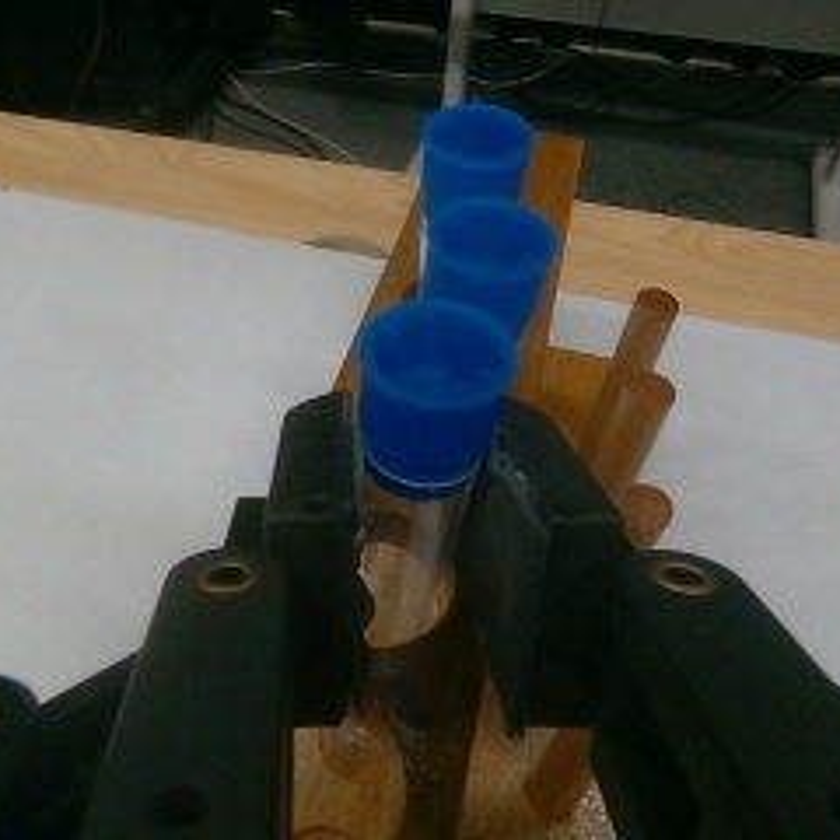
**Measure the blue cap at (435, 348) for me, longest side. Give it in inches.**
0.8 in

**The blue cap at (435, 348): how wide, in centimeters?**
1.3 cm

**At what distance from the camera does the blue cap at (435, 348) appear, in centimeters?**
7.5 cm

